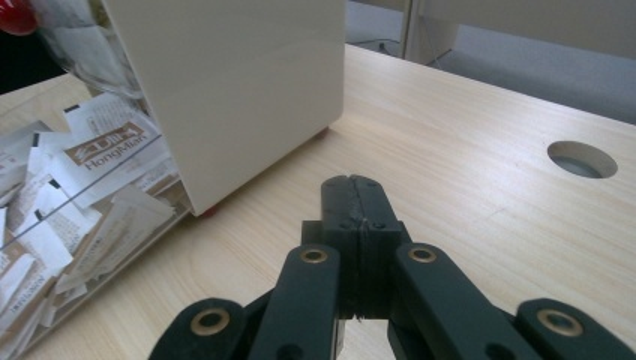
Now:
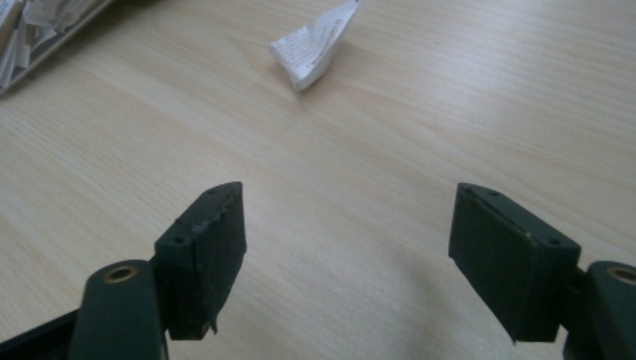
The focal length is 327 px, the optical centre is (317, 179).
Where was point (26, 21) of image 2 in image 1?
[57, 291]
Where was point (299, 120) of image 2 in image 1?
out of view
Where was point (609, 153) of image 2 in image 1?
out of view
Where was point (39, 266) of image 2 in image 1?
out of view
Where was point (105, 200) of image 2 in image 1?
out of view
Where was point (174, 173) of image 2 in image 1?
out of view
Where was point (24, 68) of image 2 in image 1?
[47, 327]
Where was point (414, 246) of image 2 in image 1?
out of view
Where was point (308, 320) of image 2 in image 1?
out of view
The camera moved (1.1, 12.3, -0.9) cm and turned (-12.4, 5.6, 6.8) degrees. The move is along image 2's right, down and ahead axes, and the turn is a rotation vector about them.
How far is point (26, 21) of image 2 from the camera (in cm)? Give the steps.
Match in image 1: (57, 291)
Lens distortion: small
Corrected for the turn = (57, 291) rotated by (12.4, -5.6, -6.8) degrees = (31, 254)
Disparity in y = 254 − 21 = 233 px
Pixels from centre = 254 − 179 = 75 px
Depth = (focal length × move down − pixels from centre × move ahead) / disparity = (327 × 12.3 − 75 × (-0.9)) / 233 = (4022.1 − (-67.5)) / 233 = 4089.6 / 233 = 17.6 cm
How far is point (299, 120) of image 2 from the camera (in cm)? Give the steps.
Match in image 1: out of view, so can't triangulate
Estimated depth ≈ 16.8 cm
